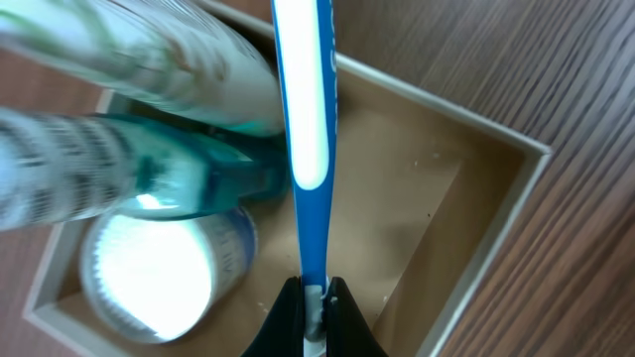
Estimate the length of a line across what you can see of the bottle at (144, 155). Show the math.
Actual span: about 3.7 cm
Edges: (144, 118), (144, 218)
Apparent span = 218 - 118 = 100 px
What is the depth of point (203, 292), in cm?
17.3
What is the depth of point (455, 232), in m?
0.223
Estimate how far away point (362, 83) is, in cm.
15.7
